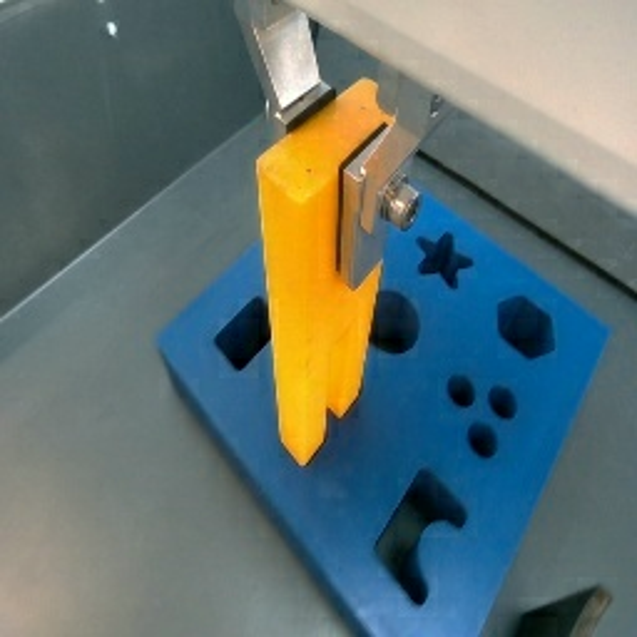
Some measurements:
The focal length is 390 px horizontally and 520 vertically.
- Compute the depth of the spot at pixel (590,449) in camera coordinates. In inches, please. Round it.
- 11 inches or so.
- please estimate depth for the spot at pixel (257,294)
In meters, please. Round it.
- 0.28 meters from the camera.
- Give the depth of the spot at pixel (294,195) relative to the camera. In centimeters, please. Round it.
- I'd say 11 centimeters.
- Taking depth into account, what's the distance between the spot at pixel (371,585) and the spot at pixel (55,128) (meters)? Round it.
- My estimate is 0.35 meters.
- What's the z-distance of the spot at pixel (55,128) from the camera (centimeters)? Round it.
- Roughly 32 centimeters from the viewpoint.
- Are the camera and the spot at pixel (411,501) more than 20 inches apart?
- Nope.
